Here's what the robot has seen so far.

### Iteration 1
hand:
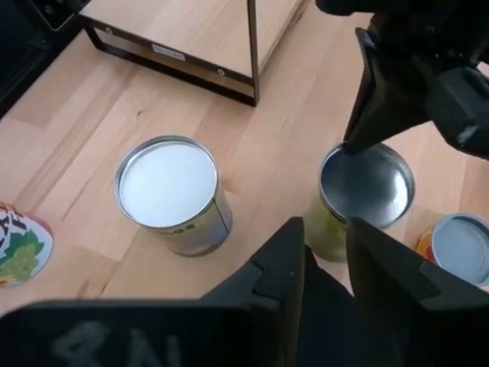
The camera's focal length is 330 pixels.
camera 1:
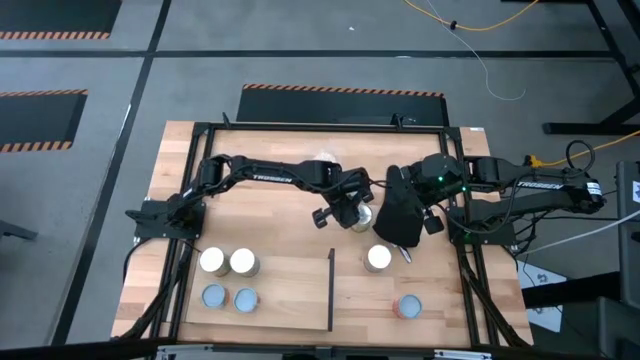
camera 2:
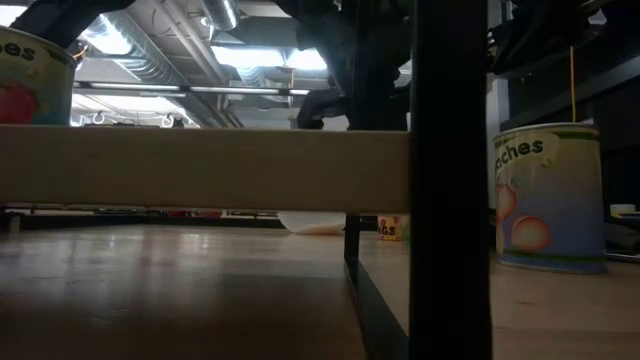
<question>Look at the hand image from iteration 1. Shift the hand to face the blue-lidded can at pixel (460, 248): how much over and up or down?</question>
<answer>5.3 inches right and 3.9 inches down</answer>

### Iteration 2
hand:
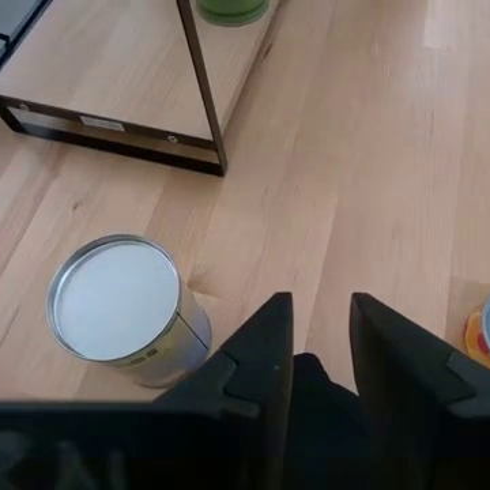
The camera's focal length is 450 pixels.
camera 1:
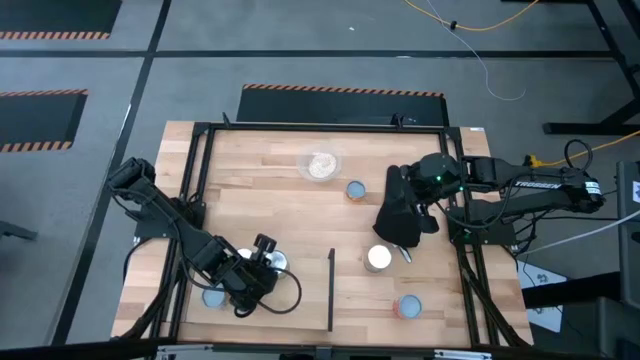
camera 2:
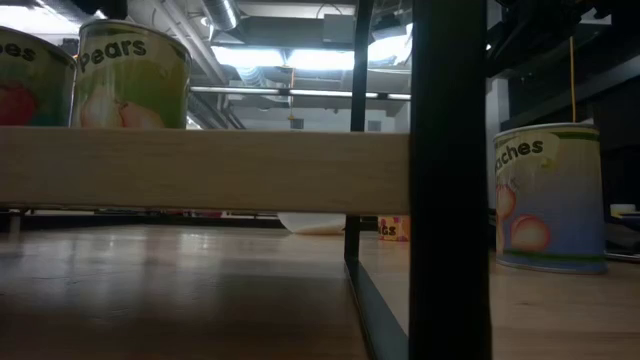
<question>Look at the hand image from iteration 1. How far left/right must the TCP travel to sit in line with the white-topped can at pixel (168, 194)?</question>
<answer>3.7 inches left</answer>
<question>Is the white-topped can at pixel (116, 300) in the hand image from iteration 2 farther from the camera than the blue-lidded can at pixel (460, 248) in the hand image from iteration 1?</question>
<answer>nope</answer>
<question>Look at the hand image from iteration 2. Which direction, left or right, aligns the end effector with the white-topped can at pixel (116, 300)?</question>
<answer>left</answer>
